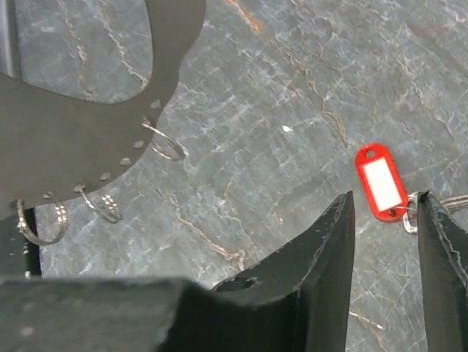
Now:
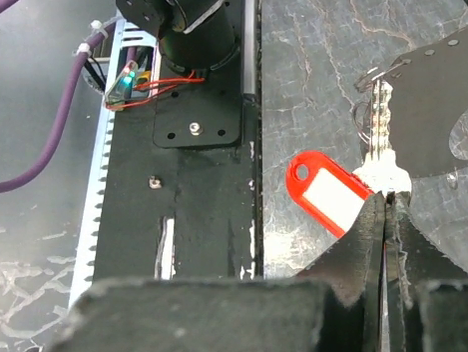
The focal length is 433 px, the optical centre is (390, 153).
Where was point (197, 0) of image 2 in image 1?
moved
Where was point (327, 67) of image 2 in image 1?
[107, 44]
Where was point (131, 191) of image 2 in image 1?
out of view
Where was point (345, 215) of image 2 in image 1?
moved
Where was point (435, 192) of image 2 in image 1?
[265, 156]
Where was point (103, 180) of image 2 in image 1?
out of view
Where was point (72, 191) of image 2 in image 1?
out of view
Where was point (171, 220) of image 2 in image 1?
out of view
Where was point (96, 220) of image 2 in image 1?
out of view
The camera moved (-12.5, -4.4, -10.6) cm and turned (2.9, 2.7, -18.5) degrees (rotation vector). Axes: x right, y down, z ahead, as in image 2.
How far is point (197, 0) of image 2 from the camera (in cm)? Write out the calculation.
Same point in image 1: it moved, so can't triangulate
Depth by eye ≈ 28.5 cm
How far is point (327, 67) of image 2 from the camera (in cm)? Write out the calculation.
Same point in image 1: (107, 44)
Lens distortion: small
Corrected for the turn = (107, 44) rotated by (-2.9, -2.7, 18.5) degrees = (129, -24)
Shift in x = 129 - 327 = -198 px
Pixels from centre = 129 - 390 = -261 px
Depth = (focal length * move right - pixels from centre * move ahead) / shift = (433 * (-12.5) - (-261) * (-10.6)) / (-198) = (-5412.5 - 2766.6) / (-198) = -8179.1 / (-198) = 41.3 cm
